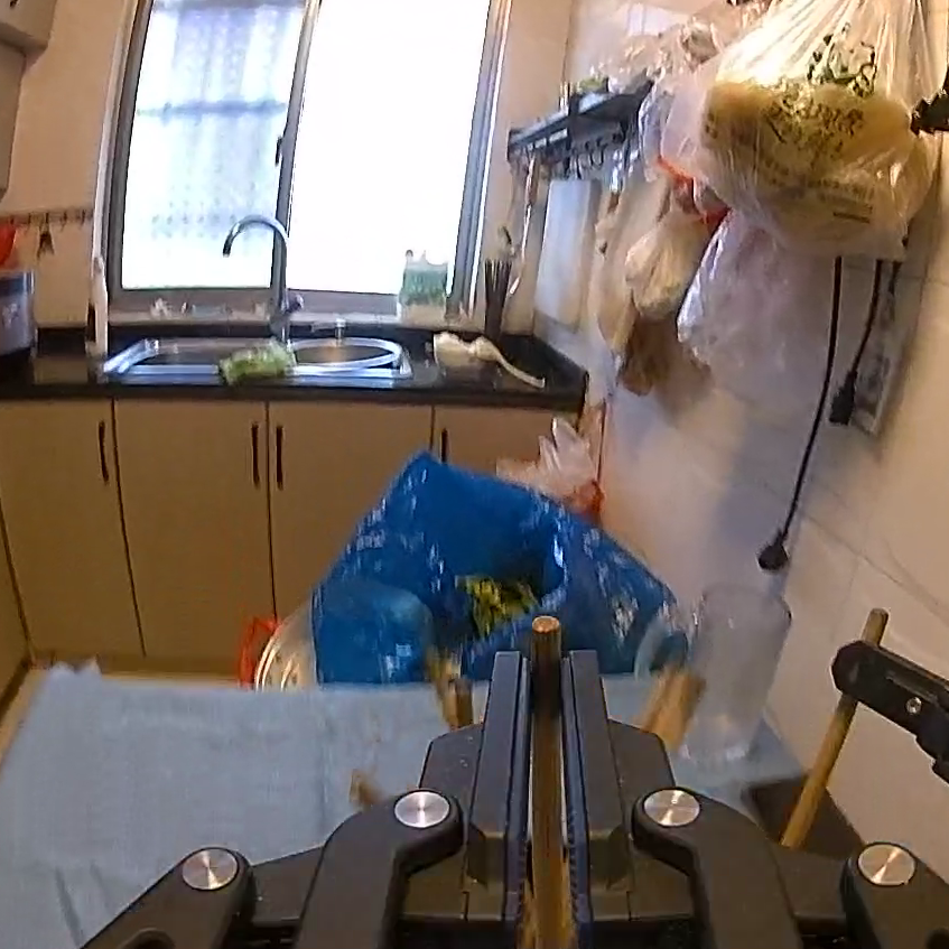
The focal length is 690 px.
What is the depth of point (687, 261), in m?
0.951
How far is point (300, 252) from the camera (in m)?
1.873
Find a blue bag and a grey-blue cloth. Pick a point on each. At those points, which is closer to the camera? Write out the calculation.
Blue bag: at (439, 565), depth ≈ 89.7 cm
Grey-blue cloth: at (193, 777), depth ≈ 46.6 cm
Compare the depths: 46.6 < 89.7
Closer: grey-blue cloth
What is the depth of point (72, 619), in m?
1.444
